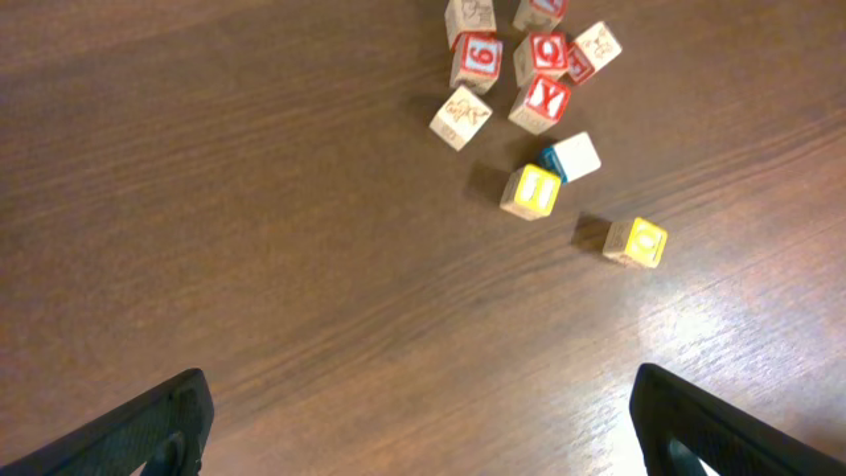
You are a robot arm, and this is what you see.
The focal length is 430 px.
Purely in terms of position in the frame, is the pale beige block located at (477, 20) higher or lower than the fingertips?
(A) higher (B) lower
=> A
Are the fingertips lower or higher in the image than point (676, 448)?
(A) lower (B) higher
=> B
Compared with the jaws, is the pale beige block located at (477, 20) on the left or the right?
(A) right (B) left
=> A
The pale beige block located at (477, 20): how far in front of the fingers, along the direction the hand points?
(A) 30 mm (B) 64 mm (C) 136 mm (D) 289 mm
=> D
